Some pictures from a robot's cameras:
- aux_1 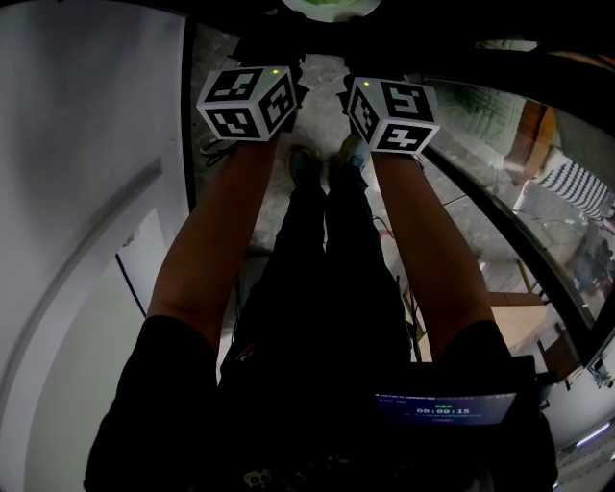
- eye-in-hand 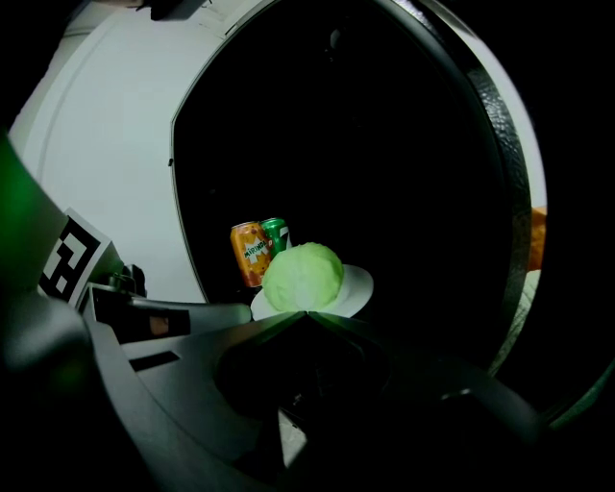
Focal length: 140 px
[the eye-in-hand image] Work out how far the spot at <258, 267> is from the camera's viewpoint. 0.232 meters.
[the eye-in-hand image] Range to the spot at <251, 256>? 0.229 meters.
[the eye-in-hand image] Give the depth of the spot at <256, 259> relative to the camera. 0.231 meters.
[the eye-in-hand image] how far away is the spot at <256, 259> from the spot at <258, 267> 0.013 meters.
